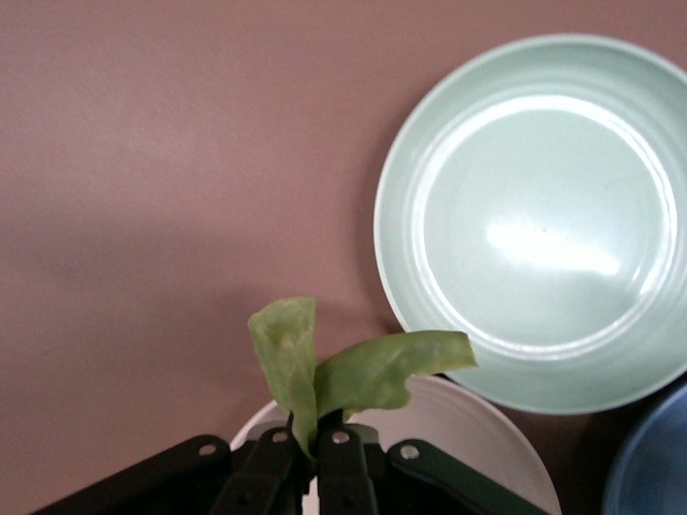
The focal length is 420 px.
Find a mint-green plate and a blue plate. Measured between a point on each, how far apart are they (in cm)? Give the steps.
Mint-green plate: pixel (530, 233), depth ≈ 23.7 cm
Blue plate: pixel (647, 483), depth ≈ 24.3 cm
Difference in the image plane ≈ 16.3 cm
Depth difference = 24.3 − 23.7 = 0.6 cm
Straight-line distance = √(difference in the image plane² + depth difference²) = √(16.3² + 0.6²) = 16.3 cm
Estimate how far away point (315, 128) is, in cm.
24.6
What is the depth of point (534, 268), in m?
0.238
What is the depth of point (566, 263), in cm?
23.7
